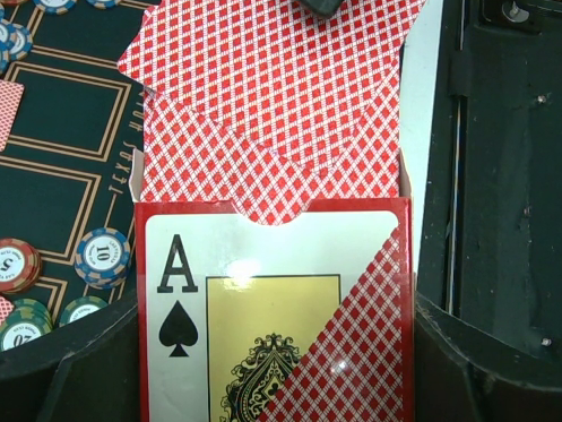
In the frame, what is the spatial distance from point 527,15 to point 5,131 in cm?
52.4

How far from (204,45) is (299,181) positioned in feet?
0.148

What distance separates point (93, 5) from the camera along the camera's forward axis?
43.6 centimetres

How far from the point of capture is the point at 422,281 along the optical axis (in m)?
0.377

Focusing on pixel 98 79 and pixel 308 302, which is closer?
pixel 308 302

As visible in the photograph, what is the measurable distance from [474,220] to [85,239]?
331 mm

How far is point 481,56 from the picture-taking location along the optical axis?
459 mm

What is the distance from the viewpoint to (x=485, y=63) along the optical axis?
0.456 m

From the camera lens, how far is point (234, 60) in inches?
4.65

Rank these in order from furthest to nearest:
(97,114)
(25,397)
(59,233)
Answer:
1. (97,114)
2. (59,233)
3. (25,397)

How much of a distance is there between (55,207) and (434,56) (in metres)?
0.384

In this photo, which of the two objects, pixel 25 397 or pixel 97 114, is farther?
pixel 97 114

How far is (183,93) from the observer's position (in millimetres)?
115

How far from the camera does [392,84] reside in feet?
0.383

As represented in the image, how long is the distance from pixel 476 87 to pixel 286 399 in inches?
16.98

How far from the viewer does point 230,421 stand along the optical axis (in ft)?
0.328

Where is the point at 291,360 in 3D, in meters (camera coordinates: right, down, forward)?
(0.002, 0.034, 0.101)

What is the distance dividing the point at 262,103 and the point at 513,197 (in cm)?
36.9

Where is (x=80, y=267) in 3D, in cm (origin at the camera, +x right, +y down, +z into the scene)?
(-15.0, 4.3, 33.7)

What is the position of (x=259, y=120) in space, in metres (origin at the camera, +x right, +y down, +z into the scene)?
(-0.005, -0.023, 0.113)

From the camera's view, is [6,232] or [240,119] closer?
[240,119]

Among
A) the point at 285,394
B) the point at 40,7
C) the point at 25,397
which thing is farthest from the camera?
the point at 40,7

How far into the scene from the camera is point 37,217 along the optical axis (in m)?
0.367
